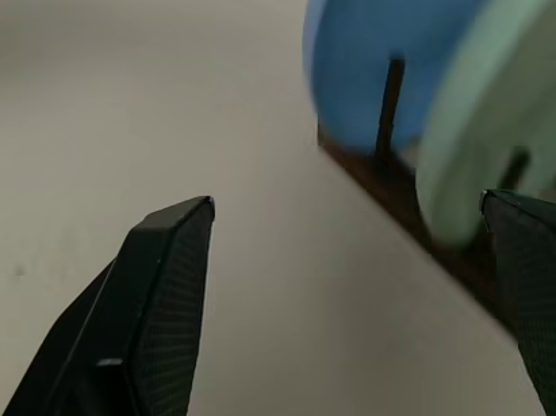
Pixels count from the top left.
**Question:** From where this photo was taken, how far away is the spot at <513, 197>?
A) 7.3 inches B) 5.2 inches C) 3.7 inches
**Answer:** C) 3.7 inches

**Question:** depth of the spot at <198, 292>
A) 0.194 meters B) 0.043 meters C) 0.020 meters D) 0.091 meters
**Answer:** D) 0.091 meters

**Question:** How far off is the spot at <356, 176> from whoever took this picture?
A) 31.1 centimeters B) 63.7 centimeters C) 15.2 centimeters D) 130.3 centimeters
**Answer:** A) 31.1 centimeters

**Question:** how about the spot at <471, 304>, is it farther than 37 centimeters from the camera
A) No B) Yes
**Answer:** A) No

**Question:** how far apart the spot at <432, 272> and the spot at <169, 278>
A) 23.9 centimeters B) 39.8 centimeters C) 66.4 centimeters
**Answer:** A) 23.9 centimeters

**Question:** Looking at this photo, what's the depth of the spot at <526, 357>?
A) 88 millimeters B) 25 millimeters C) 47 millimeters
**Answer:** A) 88 millimeters

